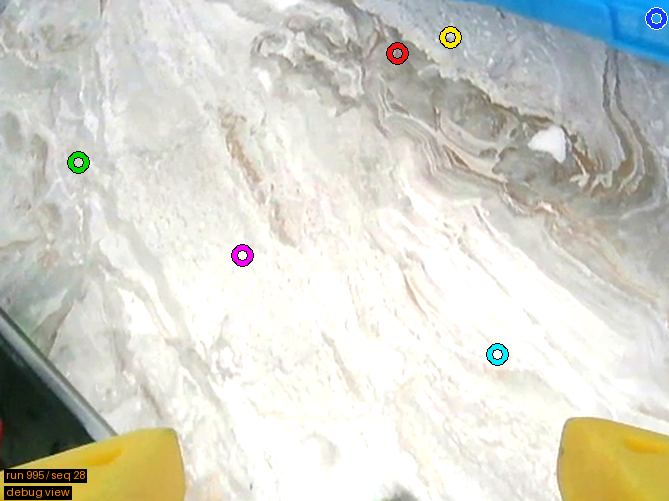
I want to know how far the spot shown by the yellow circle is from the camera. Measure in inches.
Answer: 13.7
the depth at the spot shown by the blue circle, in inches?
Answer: 9.7
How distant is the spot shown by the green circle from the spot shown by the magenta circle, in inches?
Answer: 7.1
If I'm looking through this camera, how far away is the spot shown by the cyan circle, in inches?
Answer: 11.6
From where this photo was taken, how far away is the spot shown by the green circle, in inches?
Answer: 18.1
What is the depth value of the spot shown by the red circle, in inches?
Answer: 14.2
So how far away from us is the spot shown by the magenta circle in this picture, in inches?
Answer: 14.8
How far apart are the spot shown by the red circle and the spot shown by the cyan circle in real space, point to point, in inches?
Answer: 7.7
